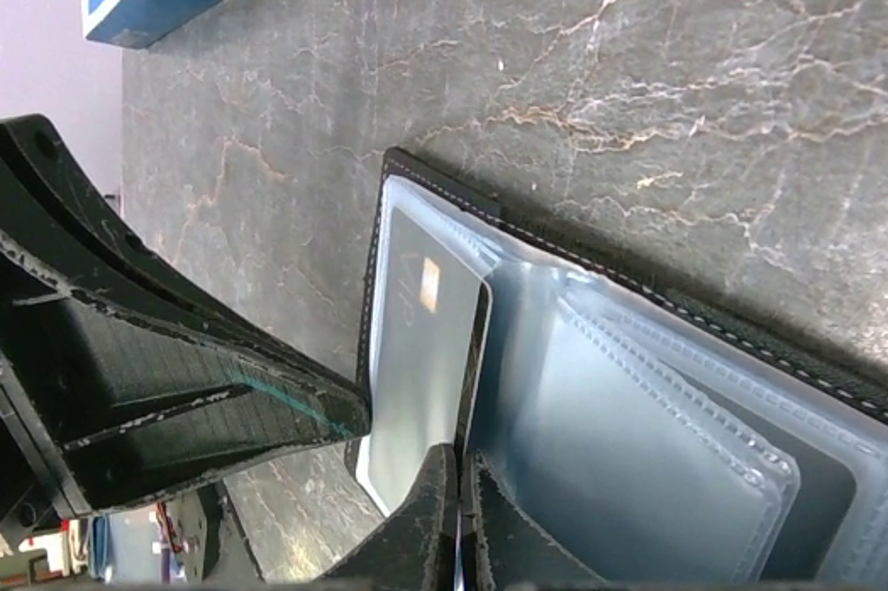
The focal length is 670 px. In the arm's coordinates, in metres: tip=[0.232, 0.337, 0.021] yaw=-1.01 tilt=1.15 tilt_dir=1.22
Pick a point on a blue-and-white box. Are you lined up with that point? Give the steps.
Blue-and-white box: at (129, 9)
Spot straight below the gripper: (500, 455)
Gap right in the picture ≈ -0.253 m
Gap up in the picture ≈ 0.192 m
Picture right, in the arm's axes = (cos(yaw), sin(yaw)) = (cos(-1.01), sin(-1.01)) = (0.532, -0.847)
Picture up, in the arm's axes = (-sin(yaw), cos(yaw)) = (0.847, 0.532)
Move = gap right * picture right + gap up * picture up = -0.253 * (0.532, -0.847) + 0.192 * (0.847, 0.532) = (0.028, 0.316) m
Target = tip + move = (0.232, 0.337) + (0.028, 0.316) = (0.260, 0.653) m
Distance to move = sqrt(0.028^2 + 0.316^2) = 0.317 m
Lined up (within 0.02 m)? 0.317 >= 0.02, so no
